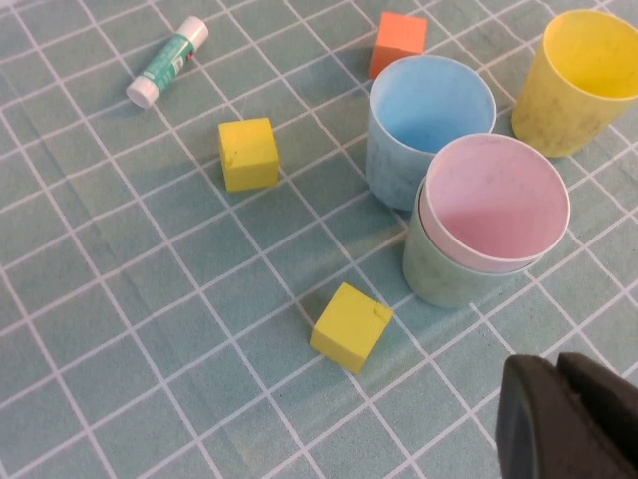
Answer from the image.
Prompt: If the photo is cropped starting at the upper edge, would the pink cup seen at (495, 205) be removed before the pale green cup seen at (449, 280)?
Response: Yes

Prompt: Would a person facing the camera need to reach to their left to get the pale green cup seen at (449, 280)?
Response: Yes

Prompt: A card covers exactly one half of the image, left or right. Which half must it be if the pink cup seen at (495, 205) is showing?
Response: Left

